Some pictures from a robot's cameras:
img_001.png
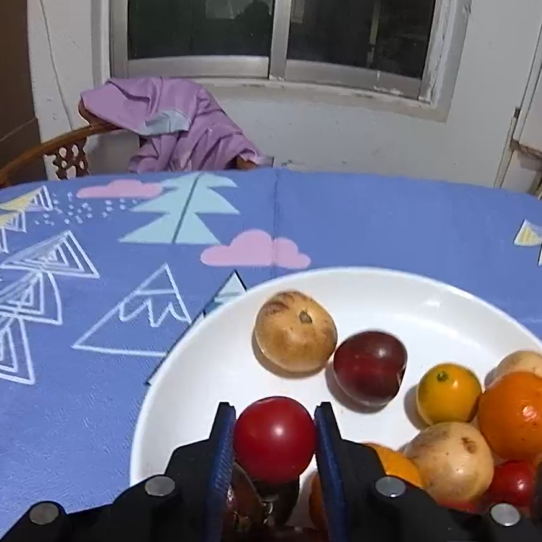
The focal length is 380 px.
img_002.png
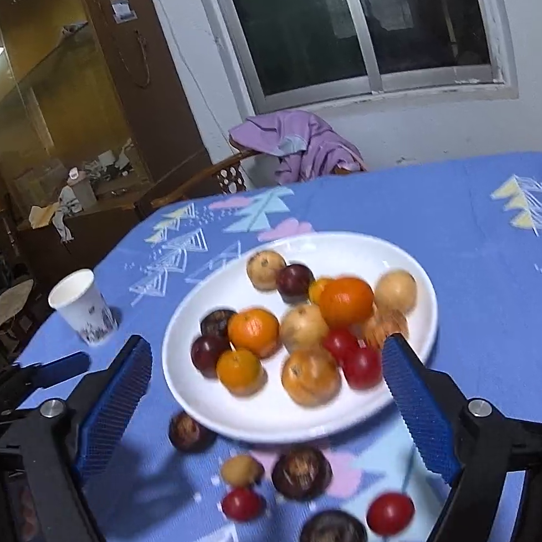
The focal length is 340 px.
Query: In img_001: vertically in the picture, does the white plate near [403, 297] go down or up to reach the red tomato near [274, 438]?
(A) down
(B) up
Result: A
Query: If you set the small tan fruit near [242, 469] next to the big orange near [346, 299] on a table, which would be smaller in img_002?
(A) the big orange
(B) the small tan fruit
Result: B
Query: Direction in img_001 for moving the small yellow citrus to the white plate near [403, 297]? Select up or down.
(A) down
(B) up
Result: B
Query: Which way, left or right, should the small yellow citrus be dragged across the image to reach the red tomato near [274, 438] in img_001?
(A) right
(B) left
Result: B
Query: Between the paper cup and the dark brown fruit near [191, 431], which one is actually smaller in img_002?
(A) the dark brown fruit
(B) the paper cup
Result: A
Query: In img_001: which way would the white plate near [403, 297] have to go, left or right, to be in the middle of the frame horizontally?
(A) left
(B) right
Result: A
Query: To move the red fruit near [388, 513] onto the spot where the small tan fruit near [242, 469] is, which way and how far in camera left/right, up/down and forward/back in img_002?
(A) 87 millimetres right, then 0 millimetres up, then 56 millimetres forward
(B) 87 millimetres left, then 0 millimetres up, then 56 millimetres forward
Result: B
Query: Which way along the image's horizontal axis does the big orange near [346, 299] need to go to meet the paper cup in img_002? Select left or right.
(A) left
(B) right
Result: A
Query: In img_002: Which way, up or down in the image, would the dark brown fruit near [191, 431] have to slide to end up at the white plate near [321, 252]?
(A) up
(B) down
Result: A
